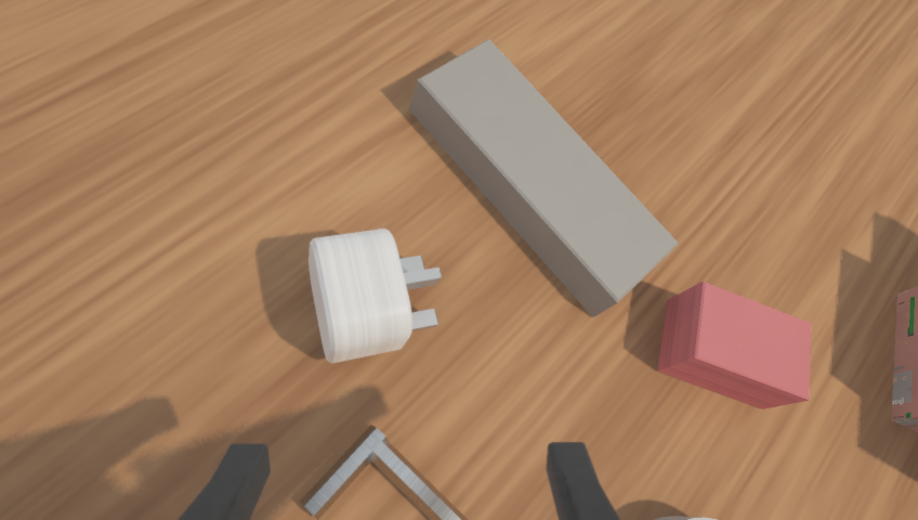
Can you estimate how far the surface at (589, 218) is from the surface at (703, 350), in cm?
6.8 cm
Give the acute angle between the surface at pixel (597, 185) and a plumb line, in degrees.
90°
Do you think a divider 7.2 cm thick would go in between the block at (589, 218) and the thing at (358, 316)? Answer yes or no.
No
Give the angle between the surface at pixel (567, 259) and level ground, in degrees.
90°
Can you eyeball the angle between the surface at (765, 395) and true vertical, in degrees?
0°
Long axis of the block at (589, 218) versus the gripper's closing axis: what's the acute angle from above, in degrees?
48°
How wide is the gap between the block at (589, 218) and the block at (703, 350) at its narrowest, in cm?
1.7 cm
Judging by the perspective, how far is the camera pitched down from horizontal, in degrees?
64°
